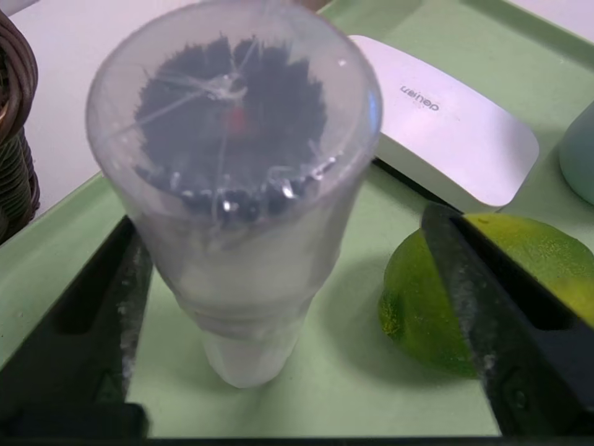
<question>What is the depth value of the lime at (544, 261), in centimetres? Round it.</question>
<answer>14 centimetres</answer>
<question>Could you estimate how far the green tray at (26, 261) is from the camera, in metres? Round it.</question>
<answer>0.18 metres</answer>
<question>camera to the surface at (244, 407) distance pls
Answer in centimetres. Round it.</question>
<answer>17 centimetres</answer>
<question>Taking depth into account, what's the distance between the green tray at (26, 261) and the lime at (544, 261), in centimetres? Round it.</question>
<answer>22 centimetres</answer>
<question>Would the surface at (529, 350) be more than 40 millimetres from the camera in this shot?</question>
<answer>yes</answer>
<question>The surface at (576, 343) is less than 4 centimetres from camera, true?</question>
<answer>no</answer>
